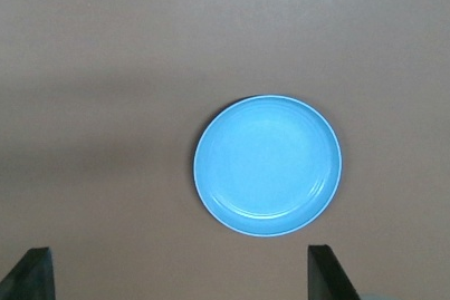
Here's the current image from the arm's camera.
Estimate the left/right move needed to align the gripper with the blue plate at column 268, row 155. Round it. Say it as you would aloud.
Right: nine centimetres.
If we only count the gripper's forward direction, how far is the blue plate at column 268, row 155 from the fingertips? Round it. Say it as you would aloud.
Forty-two centimetres.
